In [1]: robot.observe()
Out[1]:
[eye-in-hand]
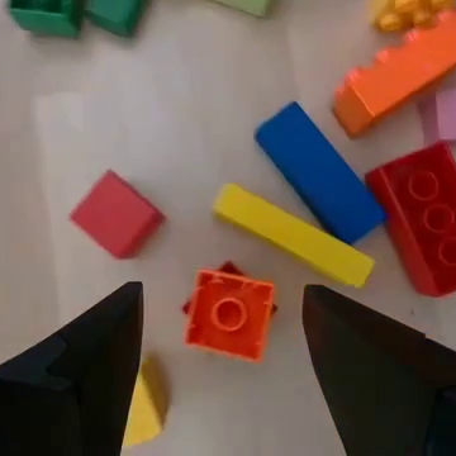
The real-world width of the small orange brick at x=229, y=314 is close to 3.1 cm.
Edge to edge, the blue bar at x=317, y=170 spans 2.6 cm.
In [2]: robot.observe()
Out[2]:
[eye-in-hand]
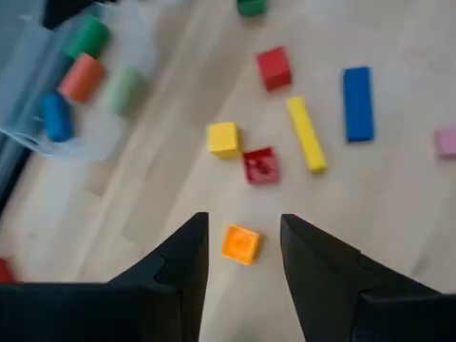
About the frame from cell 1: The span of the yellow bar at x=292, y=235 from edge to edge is 1.5 cm.
